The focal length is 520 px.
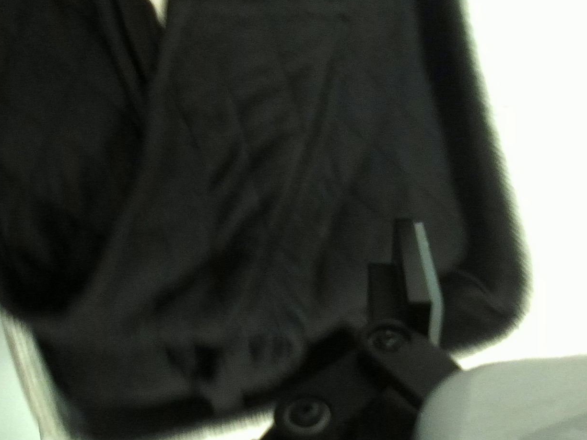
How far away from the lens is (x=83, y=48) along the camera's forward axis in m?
0.282

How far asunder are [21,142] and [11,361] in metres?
0.115

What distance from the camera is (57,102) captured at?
0.279 metres

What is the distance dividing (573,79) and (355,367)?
340 mm

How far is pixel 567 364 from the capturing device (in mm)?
71

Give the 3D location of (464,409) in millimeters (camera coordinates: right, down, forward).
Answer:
(23, 26, 67)

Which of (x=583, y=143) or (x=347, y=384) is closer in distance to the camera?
(x=347, y=384)

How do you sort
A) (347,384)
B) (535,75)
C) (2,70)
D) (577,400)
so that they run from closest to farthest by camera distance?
(577,400)
(347,384)
(2,70)
(535,75)

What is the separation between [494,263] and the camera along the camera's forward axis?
0.223 meters

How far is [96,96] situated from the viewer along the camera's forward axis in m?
0.283

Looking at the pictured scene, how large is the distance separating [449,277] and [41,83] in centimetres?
22.2

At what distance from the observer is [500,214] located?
0.222 metres

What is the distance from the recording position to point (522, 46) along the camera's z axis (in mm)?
344

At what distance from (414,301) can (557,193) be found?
0.988ft

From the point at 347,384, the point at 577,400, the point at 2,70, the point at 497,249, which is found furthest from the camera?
the point at 2,70

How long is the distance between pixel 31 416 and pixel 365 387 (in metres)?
0.261

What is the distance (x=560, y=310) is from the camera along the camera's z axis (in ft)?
1.178

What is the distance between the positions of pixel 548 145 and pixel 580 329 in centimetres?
13.9

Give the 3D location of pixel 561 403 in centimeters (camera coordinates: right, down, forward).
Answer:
(3.6, 2.5, 6.5)

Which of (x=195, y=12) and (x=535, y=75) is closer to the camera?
(x=195, y=12)

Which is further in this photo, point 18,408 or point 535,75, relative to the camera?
point 535,75

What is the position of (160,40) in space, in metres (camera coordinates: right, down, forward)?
(-0.069, -0.095, 0.287)

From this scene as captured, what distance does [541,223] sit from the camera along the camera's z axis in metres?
0.353
